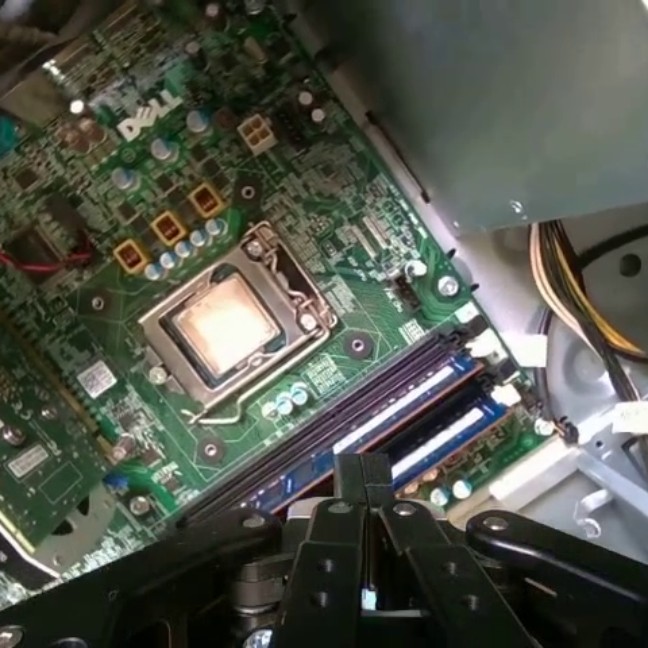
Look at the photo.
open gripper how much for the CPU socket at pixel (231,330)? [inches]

2.6

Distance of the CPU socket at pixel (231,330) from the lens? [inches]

8.3

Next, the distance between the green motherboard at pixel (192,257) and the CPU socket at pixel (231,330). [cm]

3.3

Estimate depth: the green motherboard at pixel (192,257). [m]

0.211

